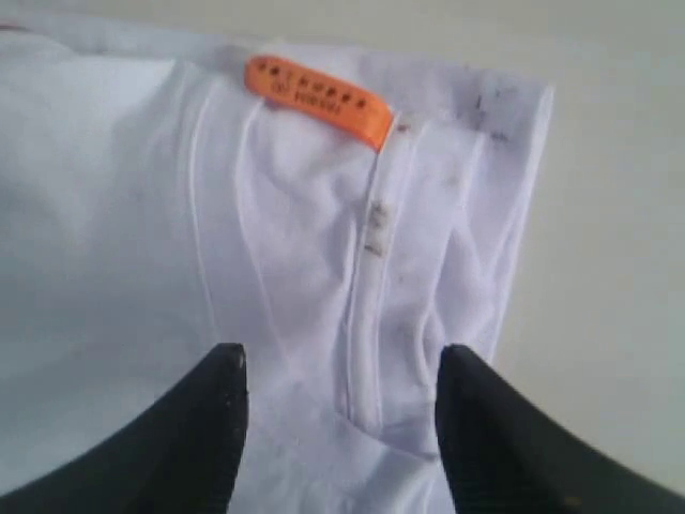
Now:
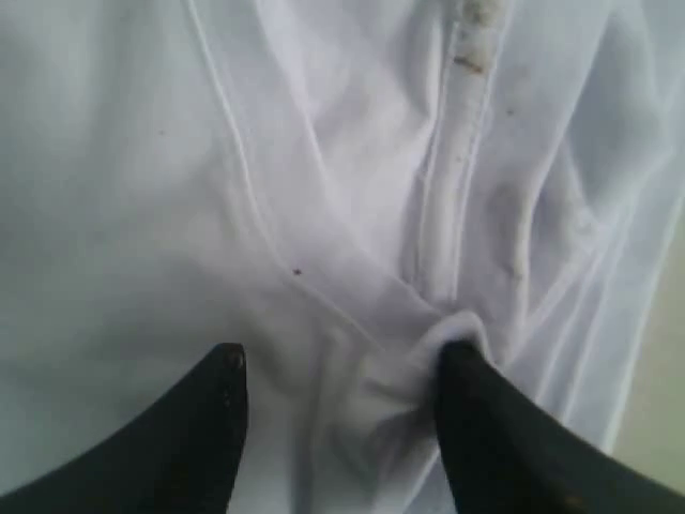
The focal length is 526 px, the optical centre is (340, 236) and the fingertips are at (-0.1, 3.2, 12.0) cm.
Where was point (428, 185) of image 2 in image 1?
[350, 331]
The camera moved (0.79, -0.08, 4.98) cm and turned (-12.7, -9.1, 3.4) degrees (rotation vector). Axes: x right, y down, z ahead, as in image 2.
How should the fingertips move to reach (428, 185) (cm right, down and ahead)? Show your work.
Same point in image 1: (350, 331)
Lens distortion: too large to triangulate
Depth by eye ~ 11.4 cm
Right of the camera = (x - centre x) * depth / focal length = (428 - 340) * 11.4 / 526 = 1.9 cm
Down from the camera = (y - centre y) * depth / focal length = (185 - 236) * 11.4 / 526 = -1.1 cm
From the fingertips = (right, down, depth) - fingertips = (1.9, -1.1, 11.4) - (-0.1, 3.2, 12.0) = (2.0, -4.3, -0.6) cm
Is that point where the fingertips would close? no
